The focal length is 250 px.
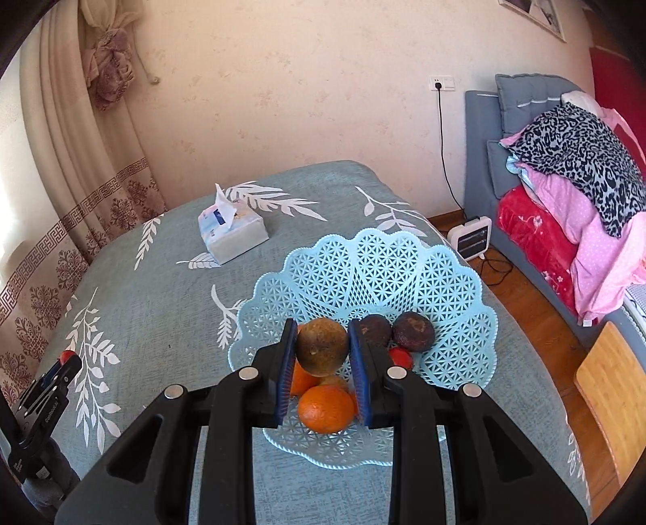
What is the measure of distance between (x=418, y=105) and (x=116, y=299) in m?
1.415

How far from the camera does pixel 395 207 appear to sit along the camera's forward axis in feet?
1.244

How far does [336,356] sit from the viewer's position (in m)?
0.107

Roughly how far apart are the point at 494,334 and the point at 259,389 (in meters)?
0.158

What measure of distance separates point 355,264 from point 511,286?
4.038ft

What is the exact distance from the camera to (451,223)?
1471mm

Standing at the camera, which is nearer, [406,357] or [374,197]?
[406,357]

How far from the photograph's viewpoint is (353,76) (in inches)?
35.00

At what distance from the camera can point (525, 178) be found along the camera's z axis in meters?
0.869

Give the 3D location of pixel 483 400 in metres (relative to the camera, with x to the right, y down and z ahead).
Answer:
(0.050, 0.041, 0.055)

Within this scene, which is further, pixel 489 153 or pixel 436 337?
pixel 489 153

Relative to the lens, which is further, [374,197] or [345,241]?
[374,197]

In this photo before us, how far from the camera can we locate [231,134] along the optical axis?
95.5 centimetres

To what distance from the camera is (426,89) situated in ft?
3.139

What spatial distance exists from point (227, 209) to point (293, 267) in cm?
18.7

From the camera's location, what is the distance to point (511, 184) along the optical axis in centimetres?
98.7

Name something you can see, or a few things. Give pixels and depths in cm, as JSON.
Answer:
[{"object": "pale blue lattice basket", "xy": [388, 274], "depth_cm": 25.0}, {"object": "small red fruit", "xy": [402, 356], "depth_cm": 18.0}, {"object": "brownish-yellow round fruit", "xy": [322, 345], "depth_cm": 10.5}, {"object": "tissue box", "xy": [233, 236], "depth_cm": 34.9}]

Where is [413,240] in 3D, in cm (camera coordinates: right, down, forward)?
(9.1, -2.4, 23.0)
